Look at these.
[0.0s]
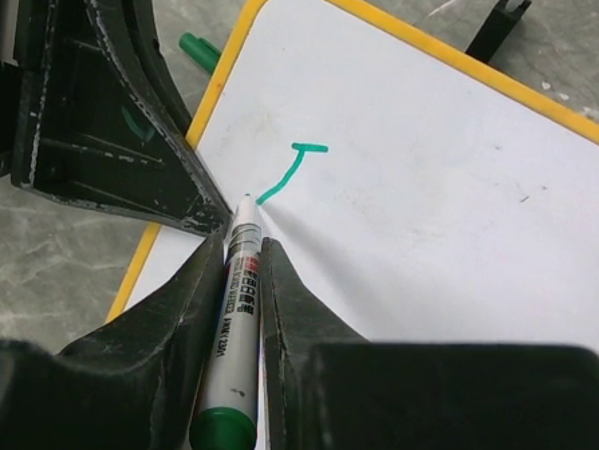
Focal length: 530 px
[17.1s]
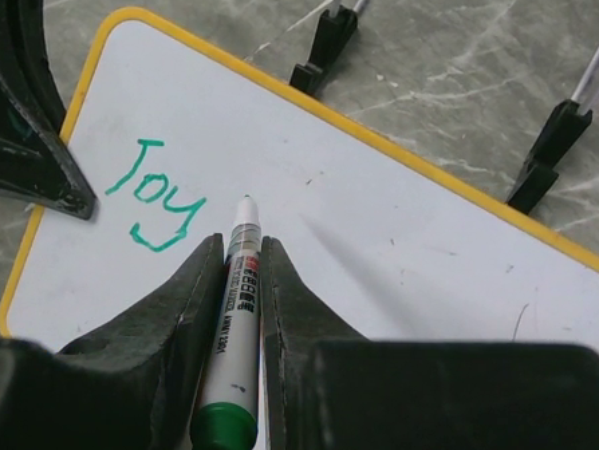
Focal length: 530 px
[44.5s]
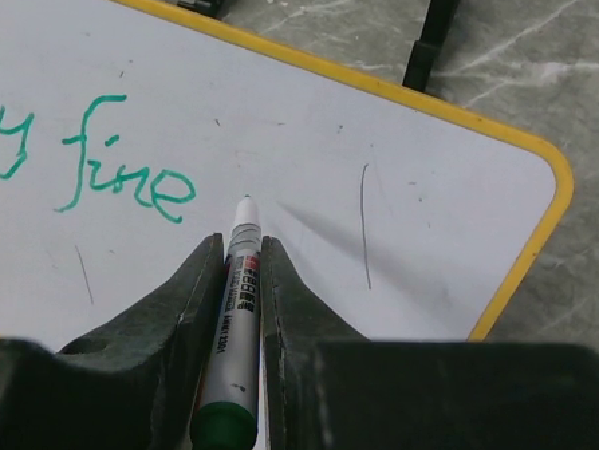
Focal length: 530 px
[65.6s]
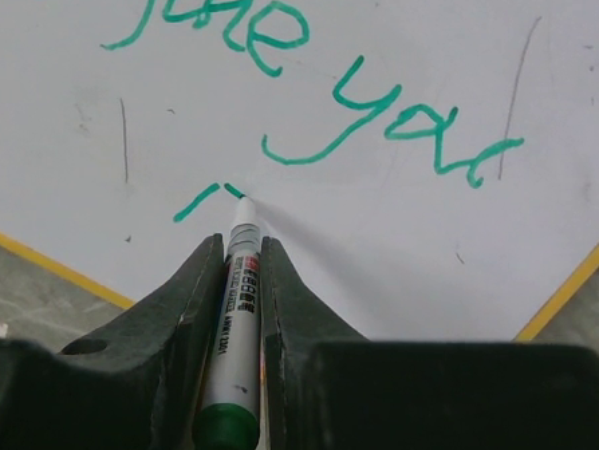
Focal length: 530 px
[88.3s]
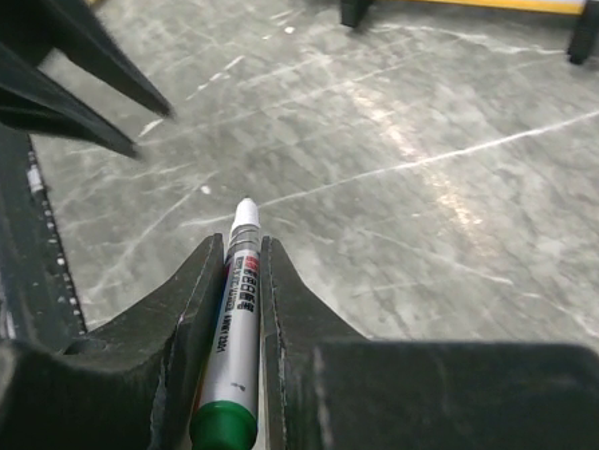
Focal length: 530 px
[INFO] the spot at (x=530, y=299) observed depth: 11.6 inches
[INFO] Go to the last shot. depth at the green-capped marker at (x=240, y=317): 4.4 inches
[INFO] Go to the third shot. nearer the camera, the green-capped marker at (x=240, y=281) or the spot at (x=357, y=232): The green-capped marker at (x=240, y=281)
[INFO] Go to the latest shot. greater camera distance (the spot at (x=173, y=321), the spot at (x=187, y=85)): The spot at (x=187, y=85)
